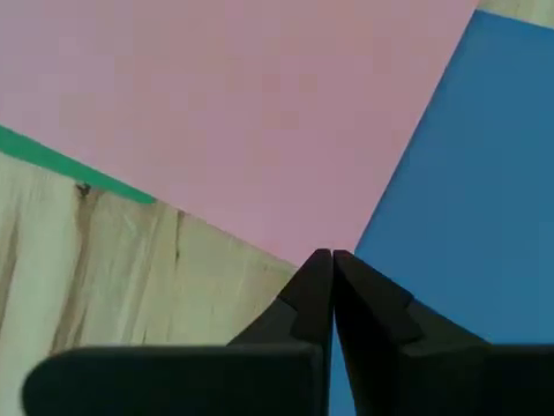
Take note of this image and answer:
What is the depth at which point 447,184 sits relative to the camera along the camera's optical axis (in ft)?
0.54

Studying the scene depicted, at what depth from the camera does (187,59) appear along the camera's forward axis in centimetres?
16.8

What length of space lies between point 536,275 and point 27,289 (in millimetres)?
238

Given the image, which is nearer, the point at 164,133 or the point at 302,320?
the point at 302,320

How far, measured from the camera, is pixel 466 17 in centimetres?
15.8

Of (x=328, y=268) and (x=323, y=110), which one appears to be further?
(x=323, y=110)

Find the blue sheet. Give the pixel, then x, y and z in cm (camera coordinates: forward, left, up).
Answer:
(507, 173), at (16.2, -10.3, 1.5)

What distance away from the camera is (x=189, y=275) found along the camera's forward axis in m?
0.18

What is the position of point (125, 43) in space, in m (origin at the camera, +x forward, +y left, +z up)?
(0.169, 0.067, 0.073)

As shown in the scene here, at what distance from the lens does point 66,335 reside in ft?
0.60

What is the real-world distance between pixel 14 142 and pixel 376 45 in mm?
169

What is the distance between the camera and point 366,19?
0.529ft

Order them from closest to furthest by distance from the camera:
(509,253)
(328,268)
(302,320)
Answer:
(302,320)
(328,268)
(509,253)

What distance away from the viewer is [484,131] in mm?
161

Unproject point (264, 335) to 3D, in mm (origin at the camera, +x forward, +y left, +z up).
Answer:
(60, 2, -20)

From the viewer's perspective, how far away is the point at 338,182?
168 millimetres

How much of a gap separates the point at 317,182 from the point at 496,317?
0.10m

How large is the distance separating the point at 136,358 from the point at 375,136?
150 millimetres
